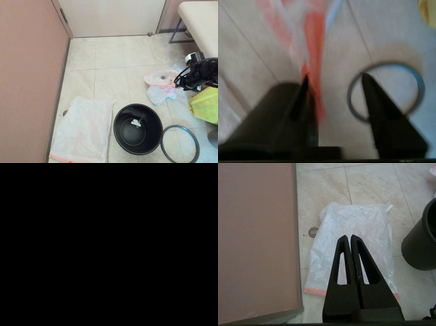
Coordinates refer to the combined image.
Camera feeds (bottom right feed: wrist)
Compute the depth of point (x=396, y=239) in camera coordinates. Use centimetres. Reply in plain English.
Relative to the camera, point (x=396, y=239) sits at a depth of 71.9 centimetres.
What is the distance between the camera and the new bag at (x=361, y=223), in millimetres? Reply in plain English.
From where the picture was taken, the new bag at (x=361, y=223) is about 657 millimetres away.
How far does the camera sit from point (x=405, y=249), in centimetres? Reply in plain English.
Along the camera's viewing axis, point (x=405, y=249) is 63.3 centimetres out.
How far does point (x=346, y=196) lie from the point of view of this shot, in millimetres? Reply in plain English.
From the viewpoint of this photo, point (x=346, y=196) is 839 millimetres away.
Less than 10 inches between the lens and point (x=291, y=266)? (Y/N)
N
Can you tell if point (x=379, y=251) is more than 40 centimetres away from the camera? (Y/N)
Y
